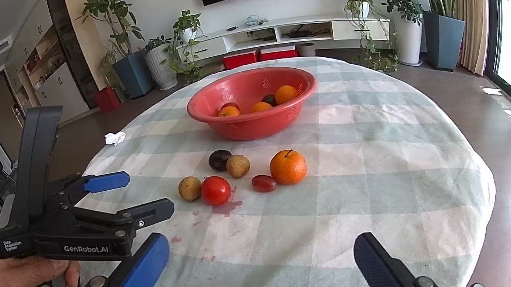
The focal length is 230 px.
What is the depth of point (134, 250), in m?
0.21
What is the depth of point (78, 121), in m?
2.66
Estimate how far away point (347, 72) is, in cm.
44.3
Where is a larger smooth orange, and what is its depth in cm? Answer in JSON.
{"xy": [287, 166], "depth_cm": 22.7}
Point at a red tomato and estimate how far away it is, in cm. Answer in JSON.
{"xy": [215, 189], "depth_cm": 22.8}
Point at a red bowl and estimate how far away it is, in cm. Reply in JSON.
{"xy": [244, 88], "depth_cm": 39.7}
